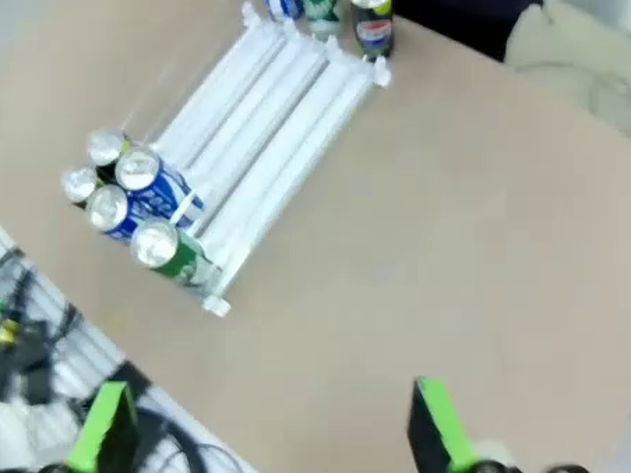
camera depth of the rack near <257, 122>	25.9 in
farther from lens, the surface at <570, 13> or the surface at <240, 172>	the surface at <570, 13>
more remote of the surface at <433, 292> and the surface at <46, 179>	the surface at <46, 179>
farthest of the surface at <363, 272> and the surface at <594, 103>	the surface at <594, 103>
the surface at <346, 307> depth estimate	22.7 in
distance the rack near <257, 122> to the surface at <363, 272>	9.7 in
